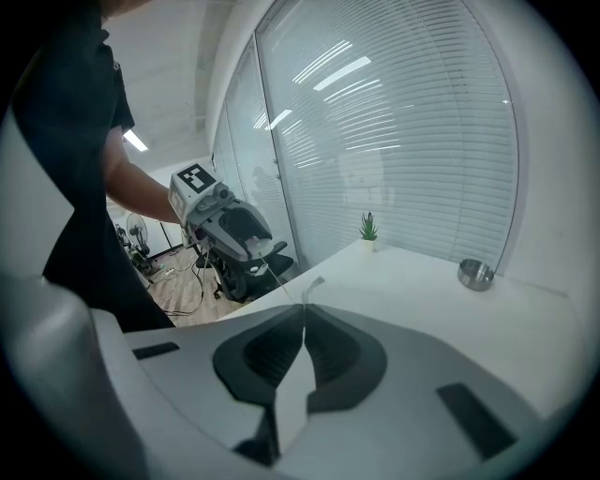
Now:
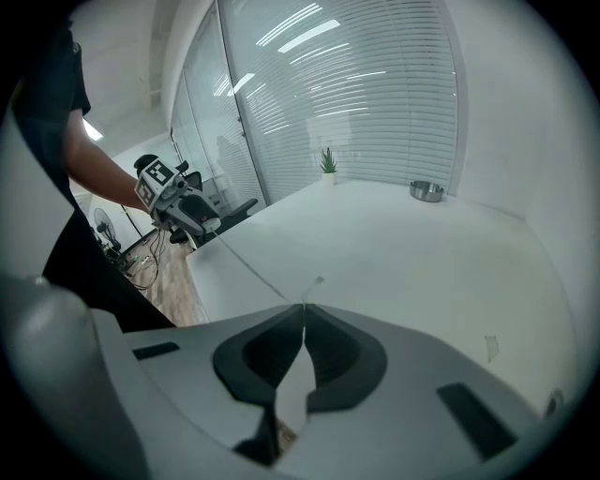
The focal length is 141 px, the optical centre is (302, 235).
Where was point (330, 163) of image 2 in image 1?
[370, 229]
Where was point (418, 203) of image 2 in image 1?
[466, 289]
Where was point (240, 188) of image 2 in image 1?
[271, 224]
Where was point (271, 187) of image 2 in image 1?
[301, 226]
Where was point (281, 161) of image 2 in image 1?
[315, 207]
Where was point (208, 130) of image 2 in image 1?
[245, 161]
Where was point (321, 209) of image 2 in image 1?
[358, 295]
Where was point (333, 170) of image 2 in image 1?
[373, 237]
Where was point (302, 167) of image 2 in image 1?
[337, 218]
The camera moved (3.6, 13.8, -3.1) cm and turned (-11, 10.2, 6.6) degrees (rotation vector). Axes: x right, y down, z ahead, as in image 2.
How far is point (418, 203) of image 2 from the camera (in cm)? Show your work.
In image 1: (466, 289)
Lens distortion: too large to triangulate
Estimated depth ≈ 32.5 cm
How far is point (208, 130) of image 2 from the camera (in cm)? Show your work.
In image 1: (245, 161)
Lens distortion: too large to triangulate
Estimated depth ≈ 113.3 cm
